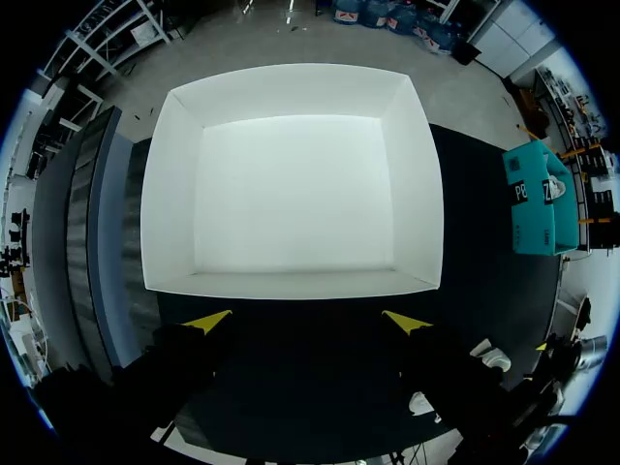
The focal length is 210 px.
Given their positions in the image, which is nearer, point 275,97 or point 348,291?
point 348,291

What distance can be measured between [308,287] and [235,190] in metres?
0.217

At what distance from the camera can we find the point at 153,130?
341 millimetres

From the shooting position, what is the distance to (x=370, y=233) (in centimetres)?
34.5

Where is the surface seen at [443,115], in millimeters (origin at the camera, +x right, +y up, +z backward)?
(325, 294, -347)

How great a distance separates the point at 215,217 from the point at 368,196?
27.7 cm

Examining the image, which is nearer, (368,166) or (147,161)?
(147,161)

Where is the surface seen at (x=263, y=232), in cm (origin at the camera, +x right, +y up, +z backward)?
(-7.5, 0.8, -34.5)

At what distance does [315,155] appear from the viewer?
1.130 ft

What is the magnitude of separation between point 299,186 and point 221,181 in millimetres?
146

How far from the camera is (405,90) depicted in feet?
0.739

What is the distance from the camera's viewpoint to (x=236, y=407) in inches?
13.62

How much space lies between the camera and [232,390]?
1.136ft

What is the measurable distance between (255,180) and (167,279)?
22.2 cm

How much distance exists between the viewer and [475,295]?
34.9 centimetres

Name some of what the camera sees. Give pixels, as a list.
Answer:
- teal shoebox (538, 199)

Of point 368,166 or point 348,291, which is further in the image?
point 368,166

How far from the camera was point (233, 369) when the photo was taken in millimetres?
346
